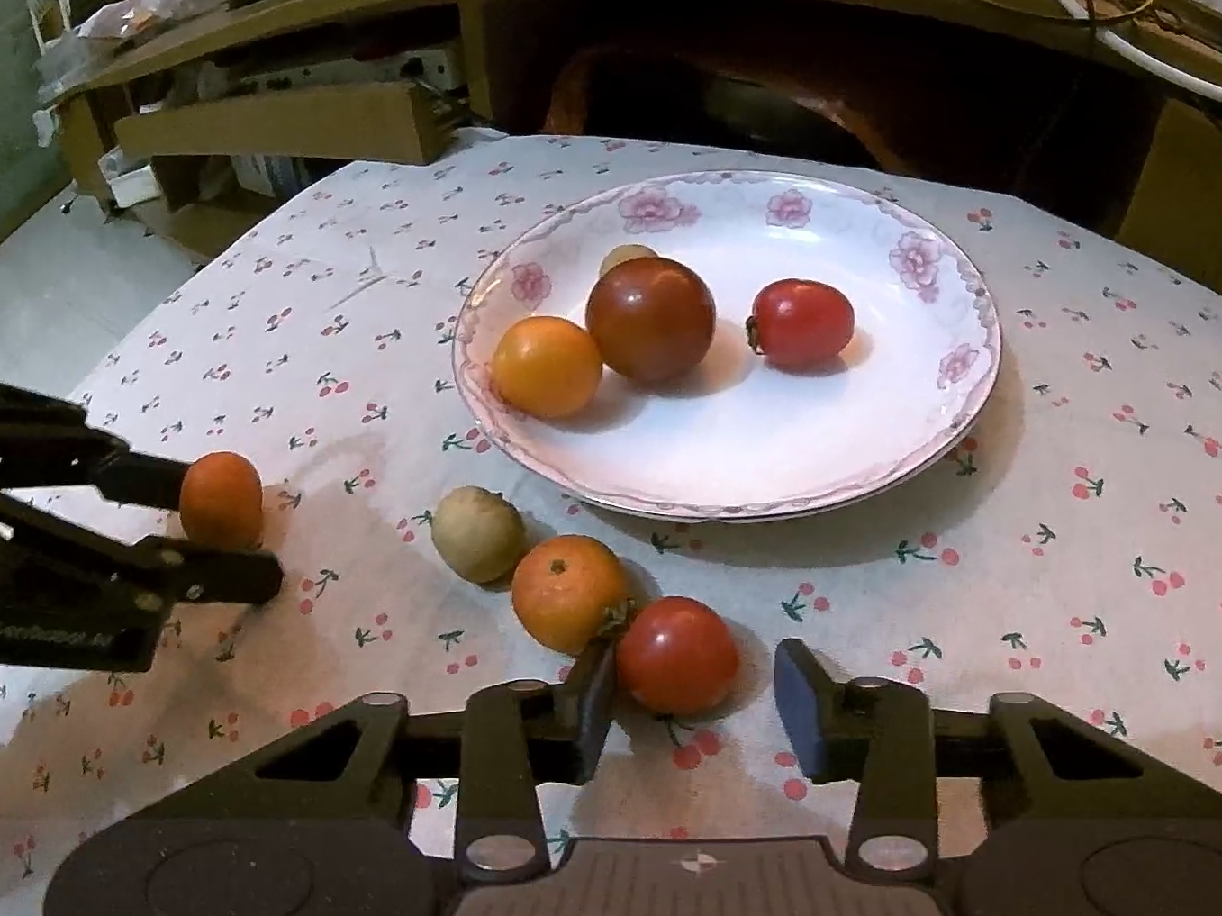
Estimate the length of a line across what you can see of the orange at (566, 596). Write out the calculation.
True span ≈ 3.0 cm
Opposite edges: (522, 625), (621, 561)
Span in the image = √((621 − 522)² + (625 − 561)²) = 118 px
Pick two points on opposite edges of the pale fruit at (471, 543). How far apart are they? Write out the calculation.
True span ≈ 2.6 cm
Opposite edges: (454, 572), (502, 495)
Span in the image = √((502 − 454)² + (572 − 495)²) = 91 px
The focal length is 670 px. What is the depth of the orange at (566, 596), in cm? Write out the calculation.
Distance from the camera = focal length × true span ÷ span in the image = 670 × 3.0 ÷ 118 = 17.0 cm
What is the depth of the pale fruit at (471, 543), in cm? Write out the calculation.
Distance from the camera = focal length × true span ÷ span in the image = 670 × 2.6 ÷ 91 = 19.1 cm
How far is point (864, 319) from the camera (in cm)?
24.2
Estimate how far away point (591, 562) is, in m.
0.169
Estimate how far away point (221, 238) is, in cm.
63.1
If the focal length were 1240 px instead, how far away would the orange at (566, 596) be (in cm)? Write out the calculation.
Distance from the camera = focal length × true span ÷ span in the image = 1240 × 3.0 ÷ 118 = 31.5 cm
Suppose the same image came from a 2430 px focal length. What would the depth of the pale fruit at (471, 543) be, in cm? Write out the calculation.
Distance from the camera = focal length × true span ÷ span in the image = 2430 × 2.6 ÷ 91 = 69.4 cm
